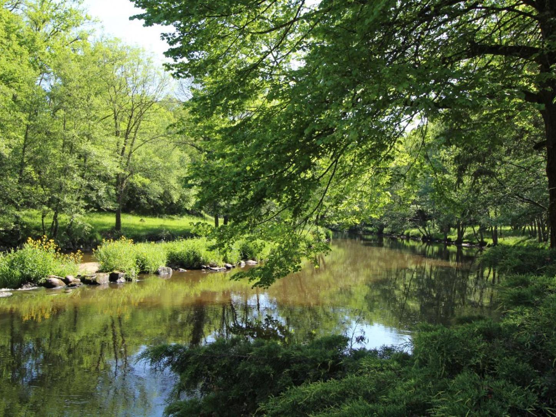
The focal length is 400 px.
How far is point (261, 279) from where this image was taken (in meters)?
6.24

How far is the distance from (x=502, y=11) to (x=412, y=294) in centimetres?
1082

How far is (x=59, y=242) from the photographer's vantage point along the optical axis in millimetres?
22483

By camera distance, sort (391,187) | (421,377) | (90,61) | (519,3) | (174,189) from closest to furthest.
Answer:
(421,377) < (519,3) < (391,187) < (90,61) < (174,189)

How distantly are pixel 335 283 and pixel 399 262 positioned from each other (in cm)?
933

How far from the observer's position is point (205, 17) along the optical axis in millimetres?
5908

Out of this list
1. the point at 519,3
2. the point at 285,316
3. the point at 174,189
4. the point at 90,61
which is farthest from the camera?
the point at 174,189

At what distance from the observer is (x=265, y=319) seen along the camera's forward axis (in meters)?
11.0

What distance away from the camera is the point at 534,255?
4.22 meters

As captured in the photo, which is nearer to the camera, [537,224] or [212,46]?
[212,46]

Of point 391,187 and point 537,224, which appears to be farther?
point 537,224

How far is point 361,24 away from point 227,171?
2.62m

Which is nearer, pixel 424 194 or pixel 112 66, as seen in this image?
pixel 112 66

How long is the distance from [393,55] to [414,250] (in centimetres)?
2977

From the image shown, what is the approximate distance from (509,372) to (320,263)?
22.0m

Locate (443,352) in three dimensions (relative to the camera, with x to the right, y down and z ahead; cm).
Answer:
(118, 103, 284)

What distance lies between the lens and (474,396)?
2.28 metres

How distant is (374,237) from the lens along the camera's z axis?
50079mm

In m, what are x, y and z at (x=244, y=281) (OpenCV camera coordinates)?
(-1.45, 3.15, 16.99)

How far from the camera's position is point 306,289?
51.7 ft

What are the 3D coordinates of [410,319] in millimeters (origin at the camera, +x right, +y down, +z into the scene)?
(3849, 3231, 11543)

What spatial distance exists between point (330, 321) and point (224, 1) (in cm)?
845

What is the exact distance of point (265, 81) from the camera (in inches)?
269
